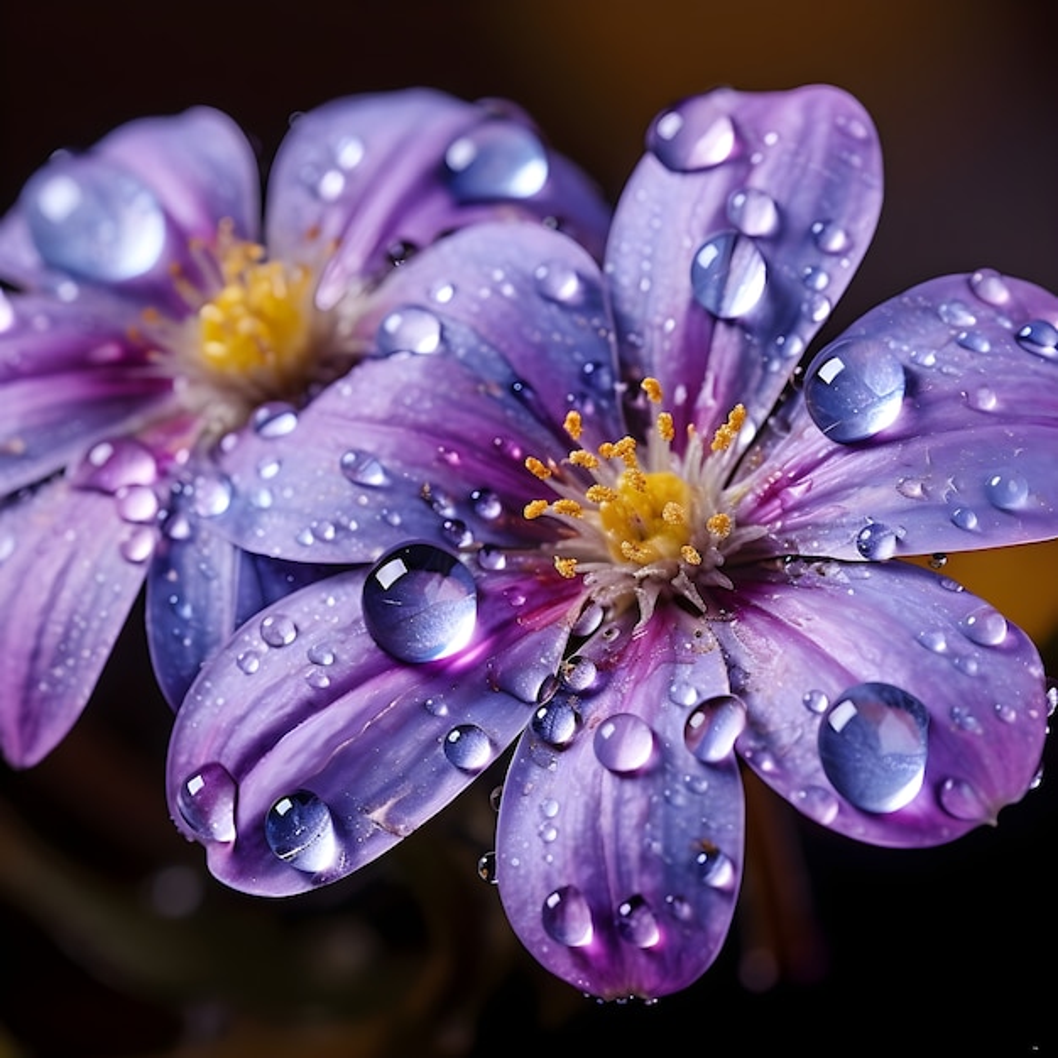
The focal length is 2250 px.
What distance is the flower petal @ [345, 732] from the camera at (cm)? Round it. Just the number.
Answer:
6
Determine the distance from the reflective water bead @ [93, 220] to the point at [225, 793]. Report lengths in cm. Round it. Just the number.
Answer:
3
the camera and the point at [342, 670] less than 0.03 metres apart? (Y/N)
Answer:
N
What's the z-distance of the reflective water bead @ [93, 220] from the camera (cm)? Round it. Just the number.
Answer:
8
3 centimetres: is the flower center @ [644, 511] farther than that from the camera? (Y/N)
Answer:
Y
